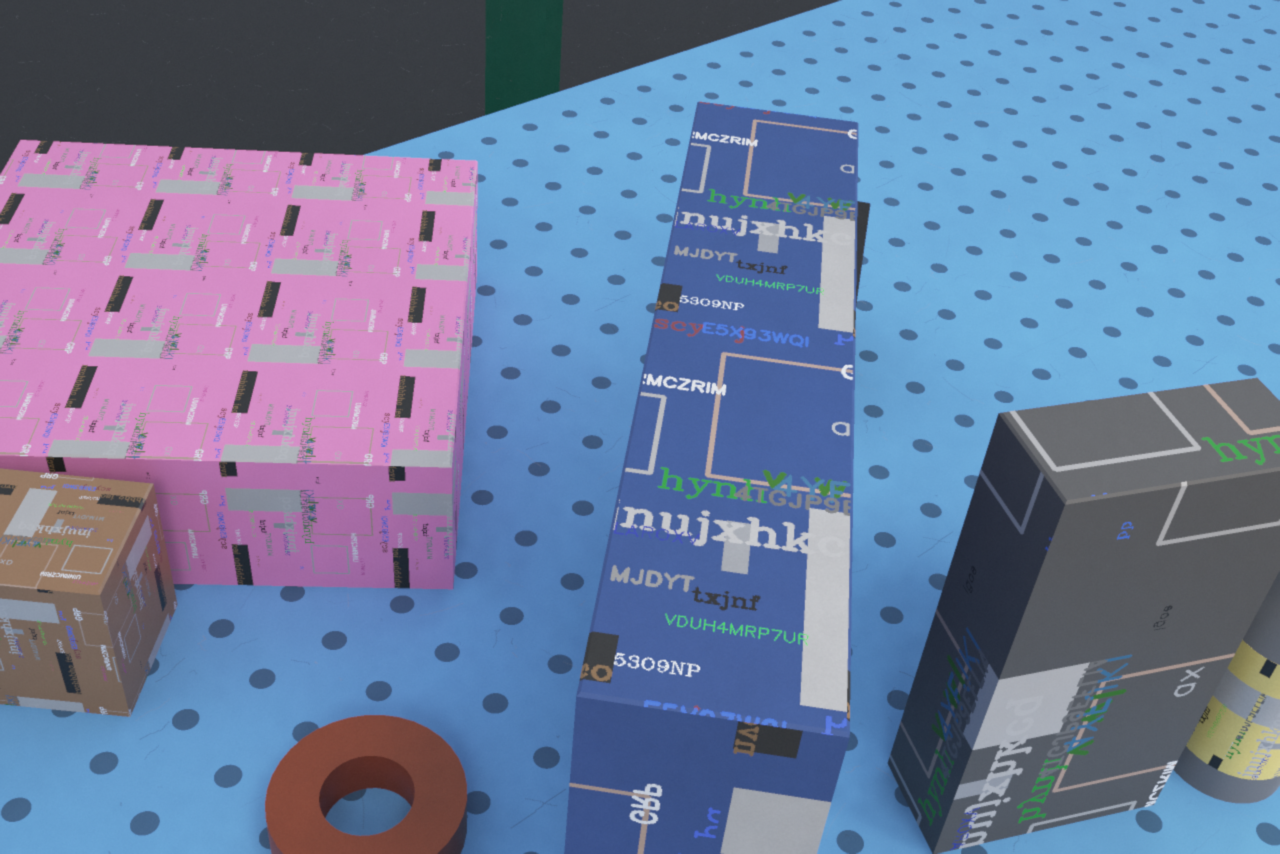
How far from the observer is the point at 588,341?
2.337 feet

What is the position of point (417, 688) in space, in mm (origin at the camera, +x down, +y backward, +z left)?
(100, -538, 85)

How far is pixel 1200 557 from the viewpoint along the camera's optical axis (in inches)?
16.68

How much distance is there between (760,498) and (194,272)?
36.4 centimetres

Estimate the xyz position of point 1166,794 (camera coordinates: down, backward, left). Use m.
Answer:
(0.138, -0.527, -0.197)

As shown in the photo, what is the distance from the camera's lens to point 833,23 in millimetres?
1026

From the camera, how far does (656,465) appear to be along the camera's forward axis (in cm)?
34.5

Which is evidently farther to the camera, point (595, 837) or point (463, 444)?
point (463, 444)

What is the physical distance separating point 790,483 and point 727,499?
1.7cm

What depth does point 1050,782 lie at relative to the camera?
1.603 ft

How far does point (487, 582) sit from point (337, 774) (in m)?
0.117

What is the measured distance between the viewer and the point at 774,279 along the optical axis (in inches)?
16.16

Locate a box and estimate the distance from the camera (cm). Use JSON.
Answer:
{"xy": [1090, 608], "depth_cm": 42.5}

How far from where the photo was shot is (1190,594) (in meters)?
0.435

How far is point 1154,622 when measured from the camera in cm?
44.0

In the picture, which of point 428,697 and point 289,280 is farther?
point 289,280

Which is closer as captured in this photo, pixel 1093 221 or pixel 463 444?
pixel 463 444

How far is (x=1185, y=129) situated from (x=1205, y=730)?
21.66 inches
